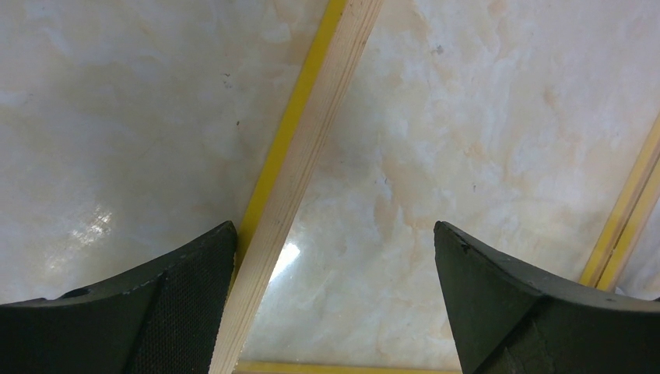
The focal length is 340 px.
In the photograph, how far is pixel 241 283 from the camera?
5.78 inches

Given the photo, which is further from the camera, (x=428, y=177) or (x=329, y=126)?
(x=428, y=177)

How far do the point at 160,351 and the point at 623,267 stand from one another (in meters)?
0.419

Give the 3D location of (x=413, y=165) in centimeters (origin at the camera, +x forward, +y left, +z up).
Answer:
(19.0, -4.4, 1.2)

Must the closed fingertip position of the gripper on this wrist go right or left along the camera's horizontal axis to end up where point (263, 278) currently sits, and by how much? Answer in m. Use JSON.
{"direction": "left", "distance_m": 0.033}

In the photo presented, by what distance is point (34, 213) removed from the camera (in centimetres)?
12.0

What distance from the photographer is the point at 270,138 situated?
0.151m

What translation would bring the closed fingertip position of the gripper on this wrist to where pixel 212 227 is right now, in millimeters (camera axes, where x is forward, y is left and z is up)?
(0, 55, 1)

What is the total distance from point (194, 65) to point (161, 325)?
0.312ft

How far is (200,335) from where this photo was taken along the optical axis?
0.354 feet

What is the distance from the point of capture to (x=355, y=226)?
0.183 metres

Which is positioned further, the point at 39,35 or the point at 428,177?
the point at 428,177

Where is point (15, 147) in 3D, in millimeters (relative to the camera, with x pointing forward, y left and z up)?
(113, 109, 13)

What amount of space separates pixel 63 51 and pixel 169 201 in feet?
0.205

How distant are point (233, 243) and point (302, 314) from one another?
6.5 centimetres

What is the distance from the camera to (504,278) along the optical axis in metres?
0.086

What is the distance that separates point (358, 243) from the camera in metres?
0.186

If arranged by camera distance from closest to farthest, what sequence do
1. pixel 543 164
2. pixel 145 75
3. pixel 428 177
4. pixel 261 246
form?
pixel 145 75 < pixel 261 246 < pixel 428 177 < pixel 543 164

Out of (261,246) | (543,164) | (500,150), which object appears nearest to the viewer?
(261,246)

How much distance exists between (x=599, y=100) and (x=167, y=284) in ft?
1.020

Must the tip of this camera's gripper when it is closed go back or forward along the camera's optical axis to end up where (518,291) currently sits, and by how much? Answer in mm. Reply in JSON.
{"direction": "back", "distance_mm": 70}

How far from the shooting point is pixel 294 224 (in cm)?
16.7

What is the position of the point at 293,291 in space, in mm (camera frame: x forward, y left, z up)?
(176, 22, -55)

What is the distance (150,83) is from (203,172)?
0.128ft

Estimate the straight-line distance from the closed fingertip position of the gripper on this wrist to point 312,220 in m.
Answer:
0.024

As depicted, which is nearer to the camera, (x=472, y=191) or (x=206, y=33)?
(x=206, y=33)

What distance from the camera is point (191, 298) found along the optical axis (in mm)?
101
